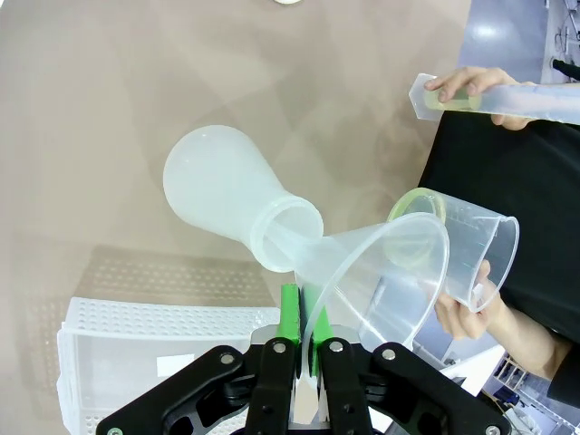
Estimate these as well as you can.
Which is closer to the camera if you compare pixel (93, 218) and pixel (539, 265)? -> Pixel (93, 218).
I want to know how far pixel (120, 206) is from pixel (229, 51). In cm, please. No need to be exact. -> 19 centimeters.
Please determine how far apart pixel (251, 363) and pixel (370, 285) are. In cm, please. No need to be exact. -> 9 centimeters.
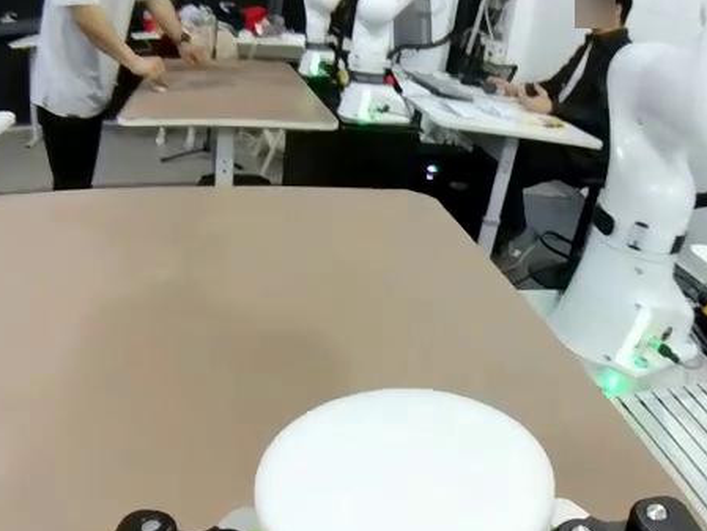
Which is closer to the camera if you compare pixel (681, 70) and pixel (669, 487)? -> Pixel (669, 487).
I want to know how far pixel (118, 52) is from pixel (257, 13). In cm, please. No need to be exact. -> 226 centimeters.
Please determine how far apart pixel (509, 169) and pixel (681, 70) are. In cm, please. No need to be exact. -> 131 centimeters.
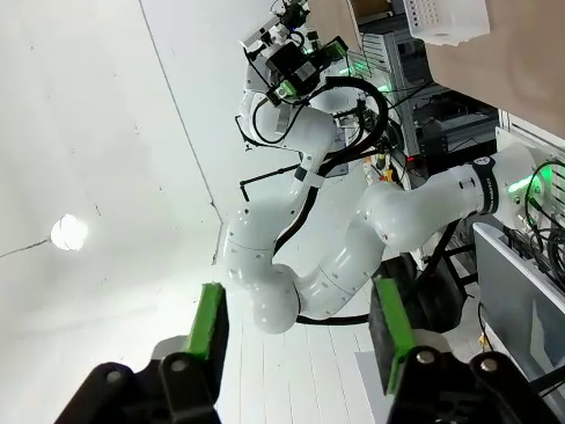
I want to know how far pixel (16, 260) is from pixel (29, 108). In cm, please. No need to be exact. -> 189 centimeters.
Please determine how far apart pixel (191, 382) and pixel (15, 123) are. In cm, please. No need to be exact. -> 555 centimeters.
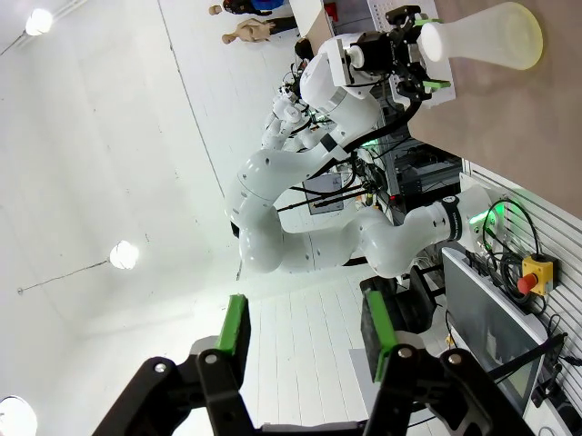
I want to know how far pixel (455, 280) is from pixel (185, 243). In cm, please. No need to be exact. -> 467 centimeters.
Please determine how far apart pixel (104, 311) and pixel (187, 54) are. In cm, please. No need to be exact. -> 403 centimeters.
